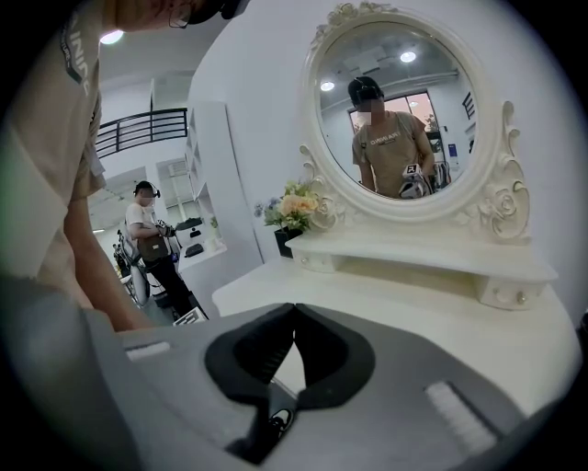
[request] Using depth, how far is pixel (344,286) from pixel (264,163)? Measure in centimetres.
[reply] 70.8cm.
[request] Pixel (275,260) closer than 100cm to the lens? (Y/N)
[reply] Y.
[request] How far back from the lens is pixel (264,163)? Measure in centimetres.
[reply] 70.8cm.
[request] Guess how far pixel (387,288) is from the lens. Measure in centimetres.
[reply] 29.8cm.
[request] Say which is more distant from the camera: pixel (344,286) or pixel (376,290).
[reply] Pixel (344,286).
